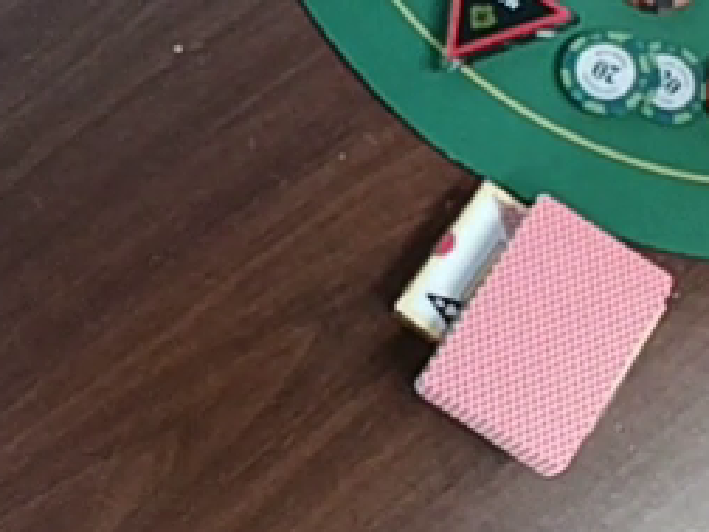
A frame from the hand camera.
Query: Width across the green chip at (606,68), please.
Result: About 44 mm, judging by the image.
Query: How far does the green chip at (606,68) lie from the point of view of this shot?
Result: I'd say 417 mm.
